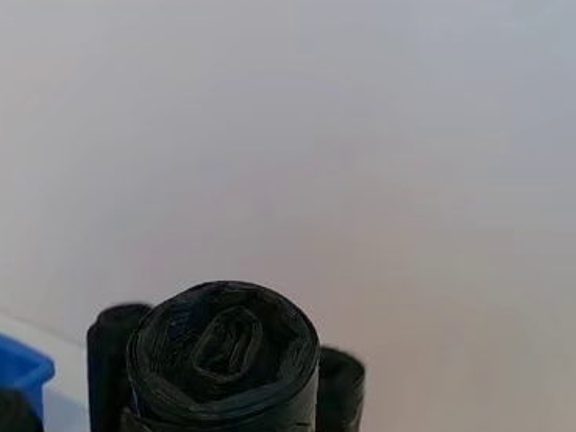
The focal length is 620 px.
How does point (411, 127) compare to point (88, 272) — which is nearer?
point (411, 127)

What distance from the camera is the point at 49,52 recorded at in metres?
0.48

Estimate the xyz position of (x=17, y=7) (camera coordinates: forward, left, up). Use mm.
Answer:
(484, 222, 173)

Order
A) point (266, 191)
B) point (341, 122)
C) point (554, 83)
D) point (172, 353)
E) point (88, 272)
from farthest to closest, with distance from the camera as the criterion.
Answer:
point (88, 272) > point (266, 191) > point (341, 122) > point (554, 83) > point (172, 353)

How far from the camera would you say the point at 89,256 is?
0.53 m

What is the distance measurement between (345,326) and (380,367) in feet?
0.12

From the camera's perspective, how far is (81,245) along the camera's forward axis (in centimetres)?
52.7

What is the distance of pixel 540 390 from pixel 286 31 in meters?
0.27

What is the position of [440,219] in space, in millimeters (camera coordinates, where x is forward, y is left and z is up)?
(384, -91, -2)

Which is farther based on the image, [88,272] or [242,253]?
[88,272]

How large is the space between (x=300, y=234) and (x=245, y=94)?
4.05 inches

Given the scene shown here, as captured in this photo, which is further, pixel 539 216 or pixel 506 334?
pixel 506 334

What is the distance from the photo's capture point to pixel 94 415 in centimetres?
30.0

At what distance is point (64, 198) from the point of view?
519 millimetres

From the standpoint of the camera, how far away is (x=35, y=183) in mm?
531

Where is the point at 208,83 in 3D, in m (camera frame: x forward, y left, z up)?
(0.429, 0.056, 0.093)

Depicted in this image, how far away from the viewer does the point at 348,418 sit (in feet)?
0.85

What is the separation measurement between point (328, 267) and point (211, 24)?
184mm

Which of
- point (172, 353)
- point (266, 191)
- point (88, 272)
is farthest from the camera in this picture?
point (88, 272)

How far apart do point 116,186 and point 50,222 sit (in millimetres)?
92

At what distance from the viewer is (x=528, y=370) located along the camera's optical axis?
1.266 feet

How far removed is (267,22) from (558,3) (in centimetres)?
16.5

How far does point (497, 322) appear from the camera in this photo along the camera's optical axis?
386 mm
